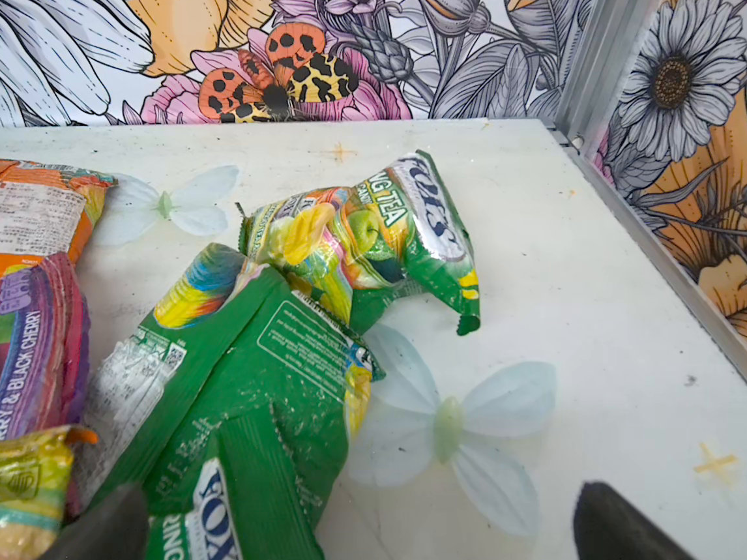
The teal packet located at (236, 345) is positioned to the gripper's left.
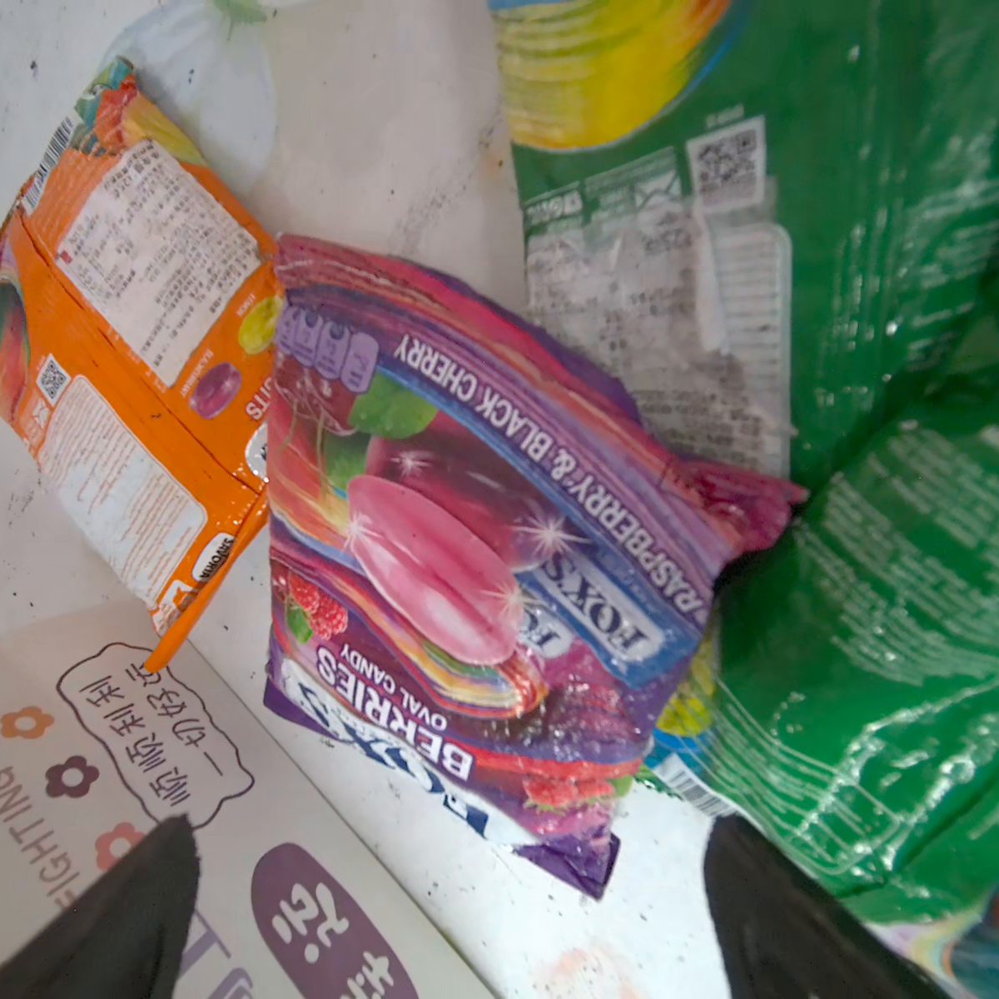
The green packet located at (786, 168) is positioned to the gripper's right.
